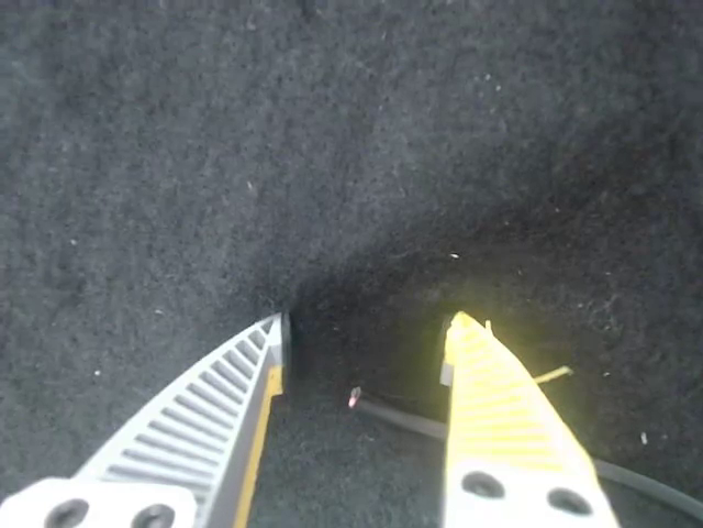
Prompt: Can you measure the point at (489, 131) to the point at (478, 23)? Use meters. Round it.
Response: 0.02 m.

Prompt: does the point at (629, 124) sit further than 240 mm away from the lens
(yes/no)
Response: No.

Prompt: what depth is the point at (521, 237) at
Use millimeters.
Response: 114 mm.

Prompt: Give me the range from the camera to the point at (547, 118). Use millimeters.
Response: 108 mm.

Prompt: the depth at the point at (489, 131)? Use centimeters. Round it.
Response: 11 cm.

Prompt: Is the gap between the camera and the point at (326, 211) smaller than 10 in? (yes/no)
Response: Yes.

